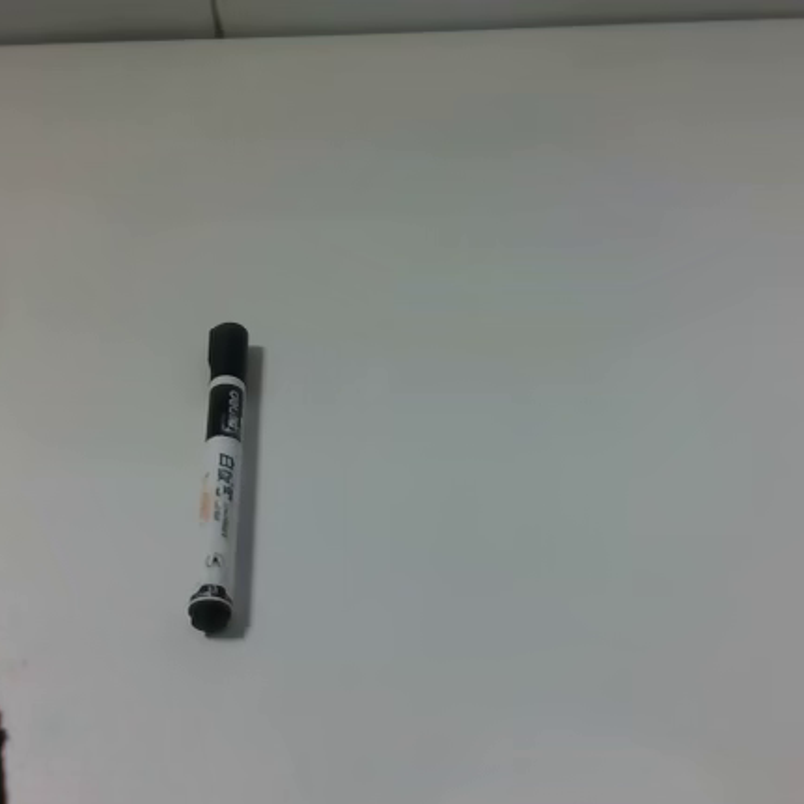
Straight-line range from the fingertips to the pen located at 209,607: 11 inches.
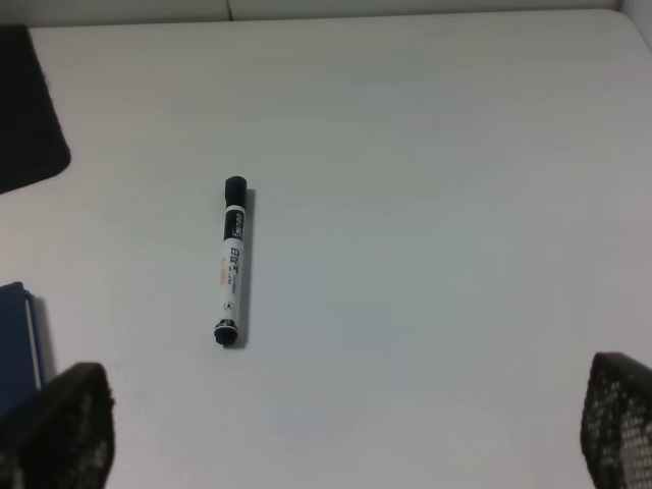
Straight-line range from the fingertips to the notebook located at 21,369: 13 inches.
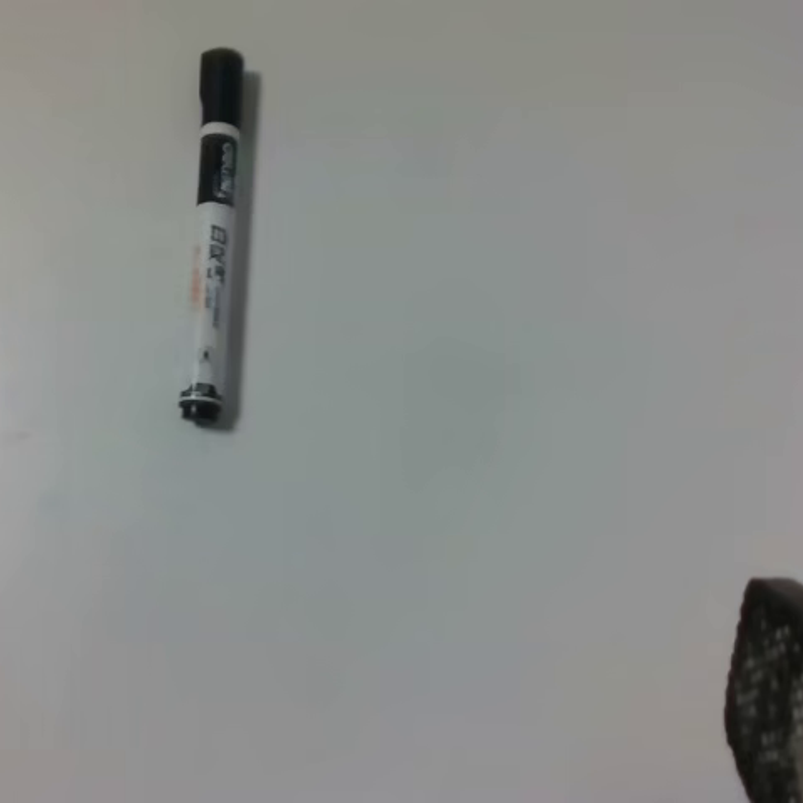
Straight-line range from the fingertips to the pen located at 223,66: 12 inches.
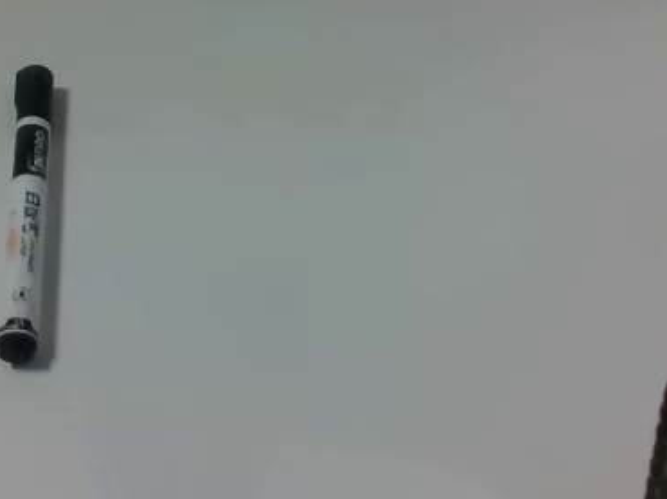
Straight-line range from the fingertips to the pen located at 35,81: 15 inches.
